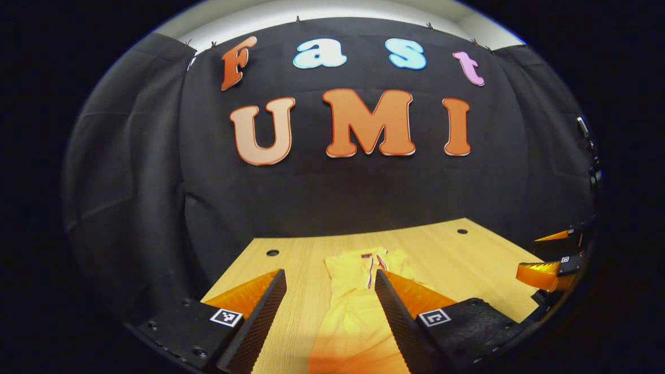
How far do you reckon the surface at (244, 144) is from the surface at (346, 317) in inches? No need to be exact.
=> 31 inches or so.
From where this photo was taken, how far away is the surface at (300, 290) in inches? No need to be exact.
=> The surface at (300, 290) sits about 16 inches away.
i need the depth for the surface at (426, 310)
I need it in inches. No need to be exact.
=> Close to 3 inches.
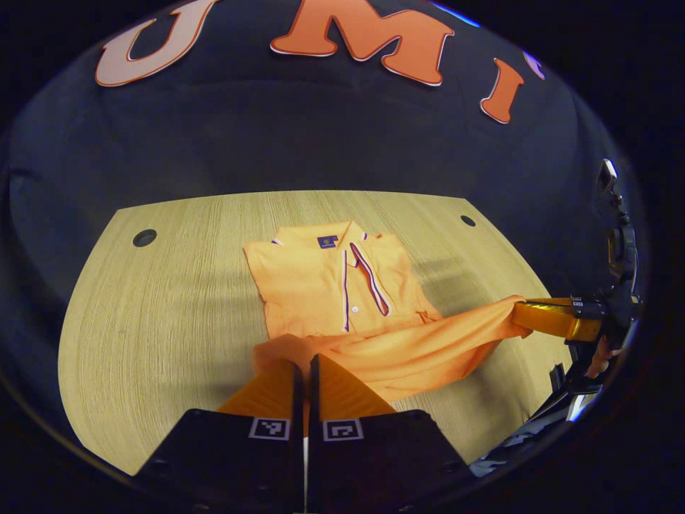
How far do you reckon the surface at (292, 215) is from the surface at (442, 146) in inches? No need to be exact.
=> 18 inches or so.
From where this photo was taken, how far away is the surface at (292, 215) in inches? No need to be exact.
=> The surface at (292, 215) sits about 19 inches away.
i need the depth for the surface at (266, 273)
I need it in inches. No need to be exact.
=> Close to 14 inches.
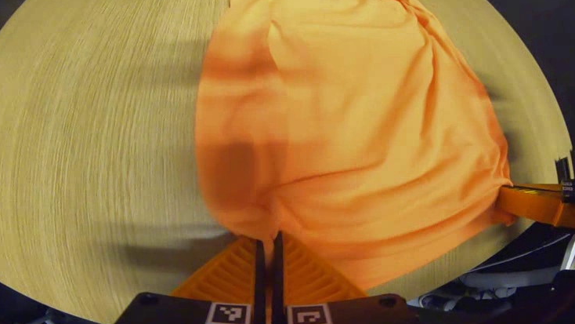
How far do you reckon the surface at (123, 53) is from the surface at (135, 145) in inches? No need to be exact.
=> 4 inches or so.
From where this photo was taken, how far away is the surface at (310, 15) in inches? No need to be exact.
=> The surface at (310, 15) sits about 8 inches away.
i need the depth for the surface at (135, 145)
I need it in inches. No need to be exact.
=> Close to 6 inches.
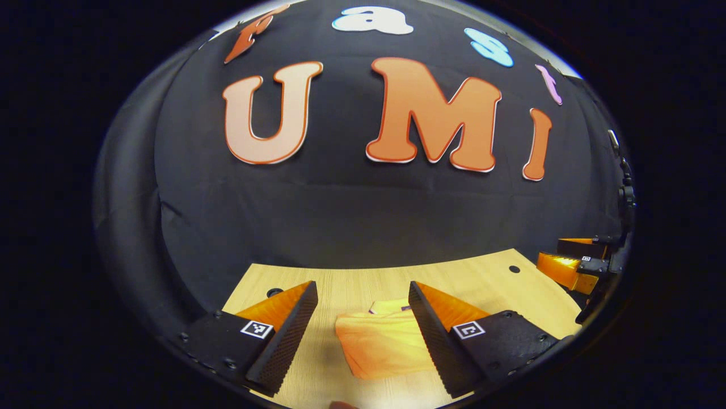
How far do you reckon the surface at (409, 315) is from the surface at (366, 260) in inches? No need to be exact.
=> 9 inches or so.
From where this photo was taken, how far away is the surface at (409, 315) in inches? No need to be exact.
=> The surface at (409, 315) sits about 15 inches away.
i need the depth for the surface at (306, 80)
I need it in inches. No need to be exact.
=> Close to 12 inches.
